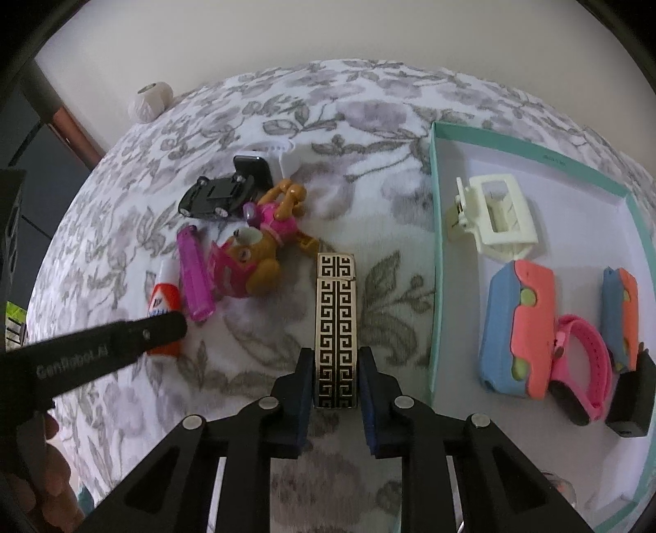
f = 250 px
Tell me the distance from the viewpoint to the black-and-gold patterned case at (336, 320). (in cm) about 12.1 centimeters
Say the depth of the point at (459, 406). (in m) about 0.106 meters
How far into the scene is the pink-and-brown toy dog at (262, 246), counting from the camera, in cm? about 13.1 centimeters
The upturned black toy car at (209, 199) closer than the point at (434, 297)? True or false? false
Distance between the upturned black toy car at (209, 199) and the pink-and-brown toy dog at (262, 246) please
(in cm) about 7.3 centimeters
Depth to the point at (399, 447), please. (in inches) about 2.6 inches
